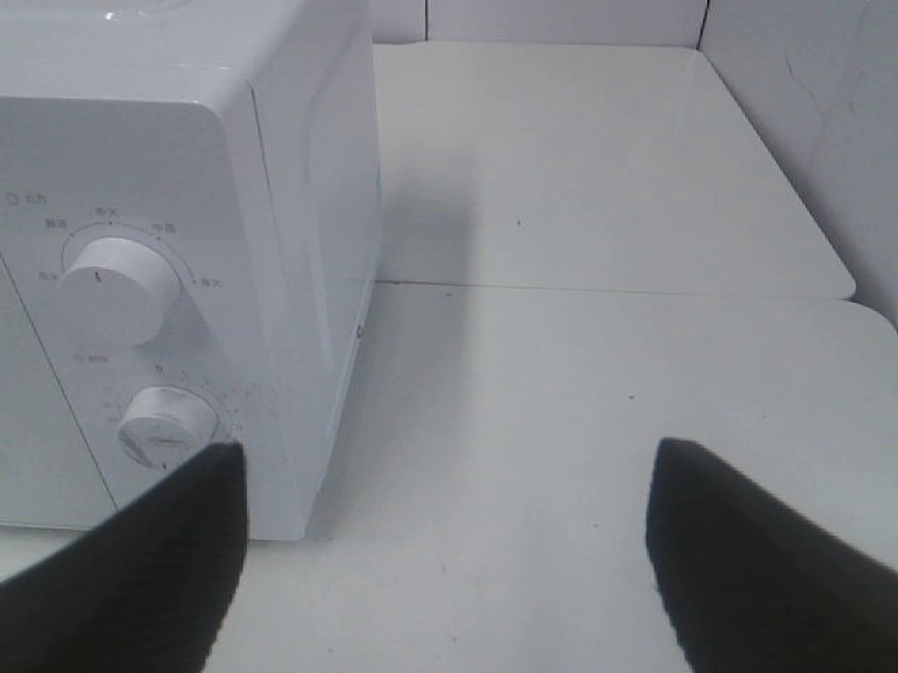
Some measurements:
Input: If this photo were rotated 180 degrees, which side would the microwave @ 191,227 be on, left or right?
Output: right
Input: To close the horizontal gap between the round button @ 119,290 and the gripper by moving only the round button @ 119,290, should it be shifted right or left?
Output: right
